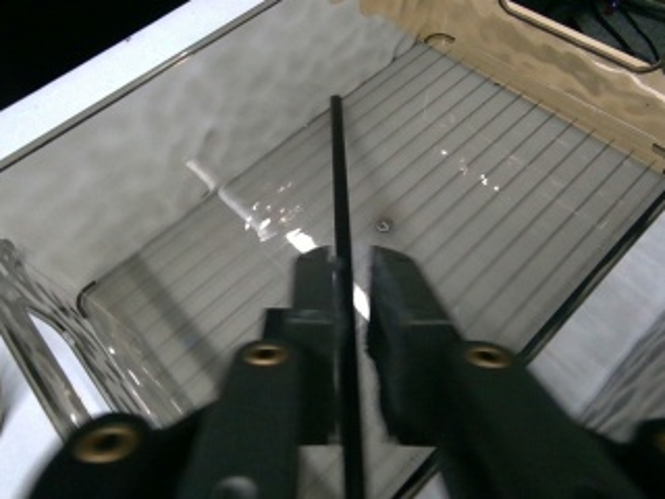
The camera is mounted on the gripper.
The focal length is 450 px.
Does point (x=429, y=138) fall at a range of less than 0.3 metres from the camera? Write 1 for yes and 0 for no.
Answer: 1
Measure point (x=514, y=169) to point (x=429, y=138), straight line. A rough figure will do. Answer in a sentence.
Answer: My estimate is 0.04 metres.
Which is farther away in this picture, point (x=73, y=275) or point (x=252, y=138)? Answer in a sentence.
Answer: It's point (x=252, y=138).
